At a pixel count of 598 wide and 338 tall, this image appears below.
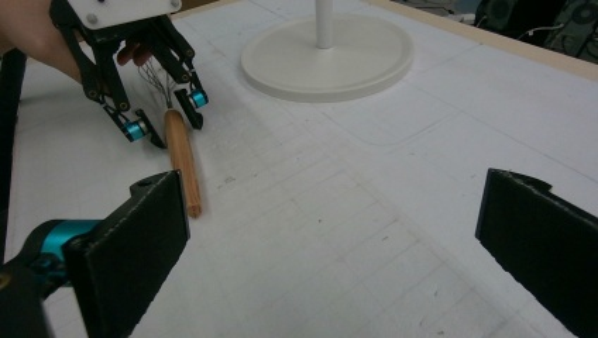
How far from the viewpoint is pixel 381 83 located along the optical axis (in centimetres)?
31.0

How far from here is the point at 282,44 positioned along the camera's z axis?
15.51 inches

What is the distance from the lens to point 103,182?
0.262 meters

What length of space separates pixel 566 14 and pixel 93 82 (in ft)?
5.844

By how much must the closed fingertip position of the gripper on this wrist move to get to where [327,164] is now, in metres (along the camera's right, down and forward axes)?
(0.015, -0.010, 0.136)

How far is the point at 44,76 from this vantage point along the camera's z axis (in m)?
0.428

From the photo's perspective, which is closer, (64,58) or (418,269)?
(418,269)

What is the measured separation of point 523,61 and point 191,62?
34.4cm

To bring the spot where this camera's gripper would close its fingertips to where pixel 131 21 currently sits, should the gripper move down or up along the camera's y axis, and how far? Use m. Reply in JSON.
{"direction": "up", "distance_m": 0.119}

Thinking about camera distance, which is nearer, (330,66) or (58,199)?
(58,199)

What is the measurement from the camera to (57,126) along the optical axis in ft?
1.096

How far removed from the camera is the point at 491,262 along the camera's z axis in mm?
177

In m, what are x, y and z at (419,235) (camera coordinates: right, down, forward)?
(0.077, 0.043, 0.194)

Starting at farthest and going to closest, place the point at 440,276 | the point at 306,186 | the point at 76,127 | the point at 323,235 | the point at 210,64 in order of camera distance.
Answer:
the point at 210,64 > the point at 76,127 > the point at 306,186 > the point at 323,235 > the point at 440,276

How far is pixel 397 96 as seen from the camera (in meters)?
0.305

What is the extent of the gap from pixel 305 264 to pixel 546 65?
329 mm

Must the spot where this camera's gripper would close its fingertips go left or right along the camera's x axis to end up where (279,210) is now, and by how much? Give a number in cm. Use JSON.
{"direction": "left", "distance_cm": 2.2}

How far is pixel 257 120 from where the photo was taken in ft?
0.985

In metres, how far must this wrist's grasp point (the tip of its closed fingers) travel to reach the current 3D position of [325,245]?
0.095

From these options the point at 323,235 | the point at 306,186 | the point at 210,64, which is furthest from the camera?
the point at 210,64

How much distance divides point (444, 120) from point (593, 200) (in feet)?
0.377

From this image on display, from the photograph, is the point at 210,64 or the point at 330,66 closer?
the point at 330,66

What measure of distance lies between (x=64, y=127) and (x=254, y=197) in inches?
9.88

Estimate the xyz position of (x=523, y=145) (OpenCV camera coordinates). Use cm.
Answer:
(17.7, -1.8, 24.0)

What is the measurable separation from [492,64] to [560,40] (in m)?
1.469

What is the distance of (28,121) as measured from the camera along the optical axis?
347 mm

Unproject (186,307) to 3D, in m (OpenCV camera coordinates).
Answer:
(-0.065, 0.081, 0.178)
